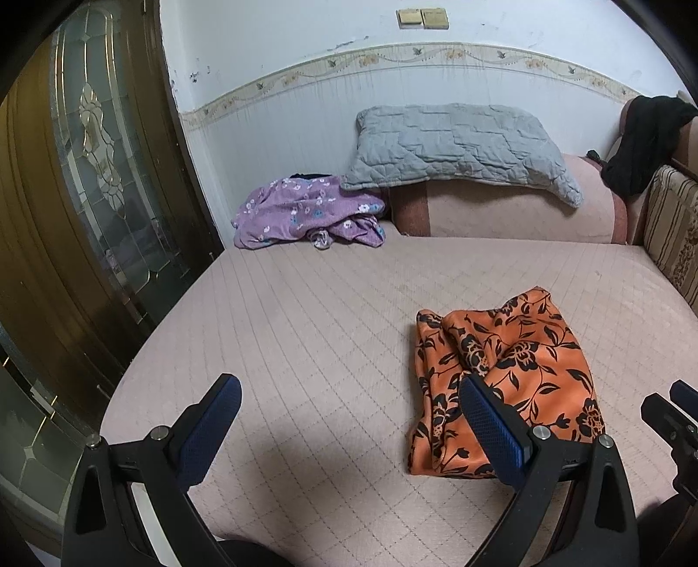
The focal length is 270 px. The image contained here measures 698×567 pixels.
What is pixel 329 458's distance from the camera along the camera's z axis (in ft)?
0.88

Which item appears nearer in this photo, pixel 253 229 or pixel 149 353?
pixel 149 353

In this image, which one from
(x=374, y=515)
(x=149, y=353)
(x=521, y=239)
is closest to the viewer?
(x=374, y=515)

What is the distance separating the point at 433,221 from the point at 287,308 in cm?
44.2

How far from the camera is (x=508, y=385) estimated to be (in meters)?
0.23

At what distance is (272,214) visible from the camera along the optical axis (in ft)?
2.41

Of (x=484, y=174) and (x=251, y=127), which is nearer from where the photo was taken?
(x=484, y=174)

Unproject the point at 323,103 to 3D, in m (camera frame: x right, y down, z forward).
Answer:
(-0.088, -0.704, 0.777)

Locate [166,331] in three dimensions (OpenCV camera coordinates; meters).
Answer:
(-0.423, 0.077, 0.515)

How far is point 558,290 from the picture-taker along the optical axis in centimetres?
41.8

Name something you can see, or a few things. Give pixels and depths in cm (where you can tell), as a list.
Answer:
- pink quilted bed (314, 332): 44.1 cm
- wooden glass door (87, 175)
- grey quilted pillow (458, 144): 51.5 cm
- crumpled purple flowered garment (301, 214): 67.8 cm
- pink bolster (515, 210): 58.2 cm

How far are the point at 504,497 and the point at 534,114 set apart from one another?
1068 mm

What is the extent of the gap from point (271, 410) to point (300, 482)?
11.2 centimetres

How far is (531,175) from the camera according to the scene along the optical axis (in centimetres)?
49.6

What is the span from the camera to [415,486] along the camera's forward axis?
225 millimetres

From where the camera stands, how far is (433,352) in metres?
0.30

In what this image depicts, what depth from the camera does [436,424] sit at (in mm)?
237

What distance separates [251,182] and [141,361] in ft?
2.88
